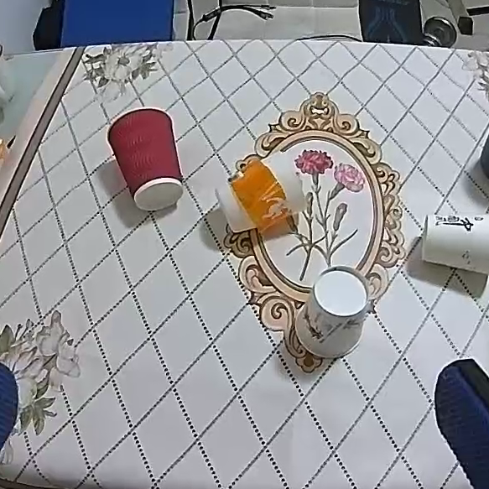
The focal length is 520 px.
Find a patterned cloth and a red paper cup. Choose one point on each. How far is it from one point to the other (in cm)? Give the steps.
Patterned cloth: pixel (135, 356), depth ≈ 53.0 cm
Red paper cup: pixel (144, 159), depth ≈ 60.6 cm
Gap across the image ≈ 21.7 cm
Depth gap = 60.6 − 53.0 = 7.6 cm
Total distance = √(gap across the image² + depth gap²) = √(21.7² + 7.6²) = 23.0 cm
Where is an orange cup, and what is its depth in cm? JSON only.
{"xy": [260, 195], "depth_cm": 56.3}
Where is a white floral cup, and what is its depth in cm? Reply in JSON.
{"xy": [335, 311], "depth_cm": 45.1}
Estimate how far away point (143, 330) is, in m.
0.55
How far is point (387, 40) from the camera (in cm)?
169.6
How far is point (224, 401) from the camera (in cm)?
49.6
